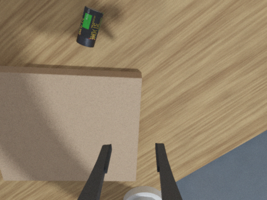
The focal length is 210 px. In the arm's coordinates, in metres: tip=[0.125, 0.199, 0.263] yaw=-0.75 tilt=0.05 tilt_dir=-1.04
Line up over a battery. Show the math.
Battery: at (89, 26)
Going straight down, the gripper lands at: (133, 67)
Error right in the image ≈ -0.057 m
Error up in the image ≈ 0.066 m
Image right, in the arm's axes = (cos(yaw), sin(yaw)) = (cos(-0.75), sin(-0.75)) = (0.732, -0.682)
Image up, in the arm's axes = (-sin(yaw), cos(yaw)) = (0.682, 0.732)
Move = error right * image right + error up * image up = -0.057 * (0.732, -0.682) + 0.066 * (0.682, 0.732) = (0.003, 0.087) m
Goal = tip + move = (0.125, 0.199) + (0.003, 0.087) = (0.128, 0.286) m
Length of the move = sqrt(0.003^2 + 0.087^2) = 0.087 m
Lined up before the move (within 0.02 m)? 0.087 >= 0.02, so no
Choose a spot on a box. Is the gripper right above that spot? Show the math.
Box: at (60, 120)
Going straight down, the gripper lands at: (133, 67)
Error right in the image ≈ -0.121 m
Error up in the image ≈ -0.077 m
Image right, in the arm's axes = (cos(yaw), sin(yaw)) = (cos(-0.75), sin(-0.75)) = (0.732, -0.682)
Image up, in the arm's axes = (-sin(yaw), cos(yaw)) = (0.682, 0.732)
Move = error right * image right + error up * image up = -0.121 * (0.732, -0.682) + (-0.077) * (0.682, 0.732) = (-0.141, 0.026) m
Goal = tip + move = (0.125, 0.199) + (-0.141, 0.026) = (-0.016, 0.225) m
Length of the move = sqrt((-0.141)^2 + 0.026^2) = 0.143 m
Lined up (within 0.02 m)? 0.143 >= 0.02, so no
